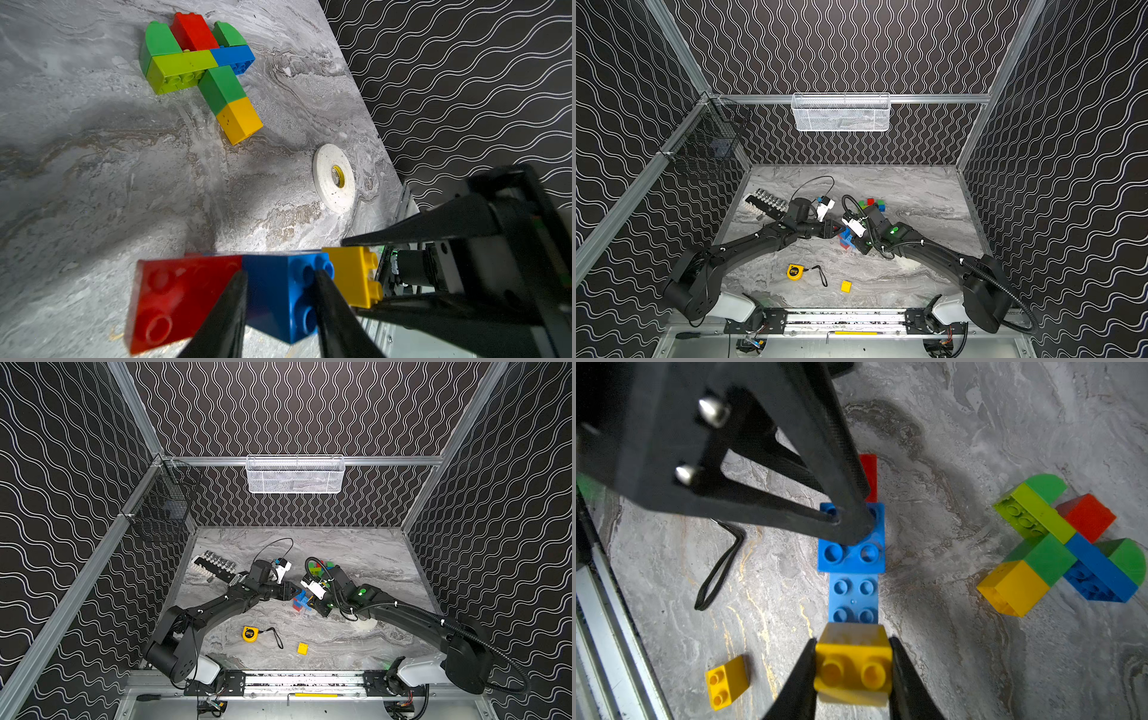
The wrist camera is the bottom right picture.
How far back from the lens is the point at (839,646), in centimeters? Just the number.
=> 8.2
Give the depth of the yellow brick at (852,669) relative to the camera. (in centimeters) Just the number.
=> 8.0
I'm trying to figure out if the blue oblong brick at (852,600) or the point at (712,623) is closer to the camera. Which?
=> blue oblong brick at (852,600)
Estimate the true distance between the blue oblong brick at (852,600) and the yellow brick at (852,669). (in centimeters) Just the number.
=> 3.6
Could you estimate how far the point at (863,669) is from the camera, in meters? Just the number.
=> 0.077
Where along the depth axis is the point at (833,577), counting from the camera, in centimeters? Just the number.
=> 11.3
